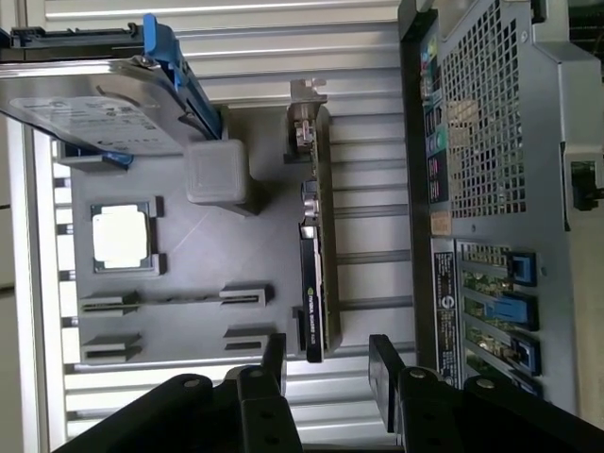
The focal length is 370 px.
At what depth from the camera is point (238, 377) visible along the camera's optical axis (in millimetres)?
109

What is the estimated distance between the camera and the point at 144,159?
306 mm

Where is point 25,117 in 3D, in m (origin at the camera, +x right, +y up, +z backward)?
(-0.157, 0.064, -0.210)

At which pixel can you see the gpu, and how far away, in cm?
(316,245), 23.6 cm

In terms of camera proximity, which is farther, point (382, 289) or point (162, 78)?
point (382, 289)

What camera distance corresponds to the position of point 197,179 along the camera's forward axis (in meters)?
0.17

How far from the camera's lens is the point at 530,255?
6.66 inches

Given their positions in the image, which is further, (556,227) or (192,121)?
(192,121)

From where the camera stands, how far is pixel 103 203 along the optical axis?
300 mm

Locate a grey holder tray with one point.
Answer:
(190, 284)

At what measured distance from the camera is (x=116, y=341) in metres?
0.29

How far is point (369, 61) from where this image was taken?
0.32m

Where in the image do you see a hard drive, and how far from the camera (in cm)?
[105, 105], 19.9 cm

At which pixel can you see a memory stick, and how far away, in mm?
(175, 300), 304 mm

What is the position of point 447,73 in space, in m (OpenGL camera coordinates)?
(0.098, 0.106, -0.249)

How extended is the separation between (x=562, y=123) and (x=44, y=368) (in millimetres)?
399

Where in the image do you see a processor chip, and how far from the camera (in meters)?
(121,237), 0.293 meters

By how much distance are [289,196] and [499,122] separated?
6.54 inches

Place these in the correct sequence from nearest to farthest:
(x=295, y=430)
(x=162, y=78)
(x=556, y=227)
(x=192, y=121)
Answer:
(x=295, y=430) → (x=556, y=227) → (x=162, y=78) → (x=192, y=121)

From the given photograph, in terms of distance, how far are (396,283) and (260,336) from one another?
0.400 feet

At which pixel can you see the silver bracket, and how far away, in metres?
(304, 113), 0.217 metres

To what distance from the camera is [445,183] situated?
265 millimetres

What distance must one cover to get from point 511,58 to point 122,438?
0.21m
